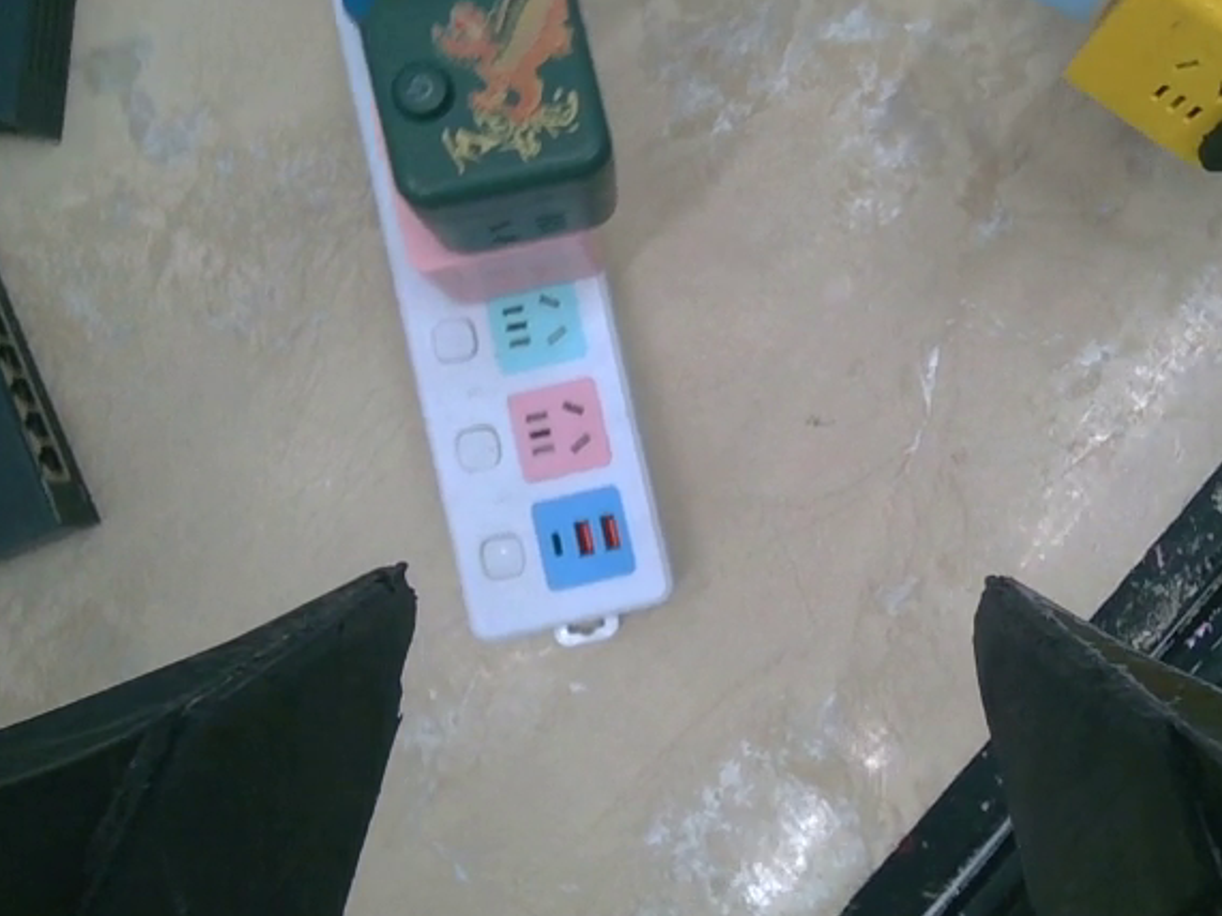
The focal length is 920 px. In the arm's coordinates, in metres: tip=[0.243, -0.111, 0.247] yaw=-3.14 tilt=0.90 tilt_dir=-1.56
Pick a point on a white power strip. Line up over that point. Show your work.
White power strip: at (529, 459)
Going straight down, the gripper lands at: (722, 535)
Gap right in the image ≈ -0.072 m
Gap up in the image ≈ 0.029 m
Image right, in the arm's axes = (cos(yaw), sin(yaw)) = (cos(-3.14), sin(-3.14)) = (-1.000, -0.002)
Image up, in the arm's axes = (-sin(yaw), cos(yaw)) = (0.002, -1.000)
Move = gap right * image right + gap up * image up = -0.072 * (-1.000, -0.002) + 0.029 * (0.002, -1.000) = (0.072, -0.029) m
Target = tip + move = (0.243, -0.111) + (0.072, -0.029) = (0.315, -0.140) m
Length of the move = sqrt(0.072^2 + (-0.029)^2) = 0.078 m
Lined up before the move (within 0.02 m)? 0.078 >= 0.02, so no
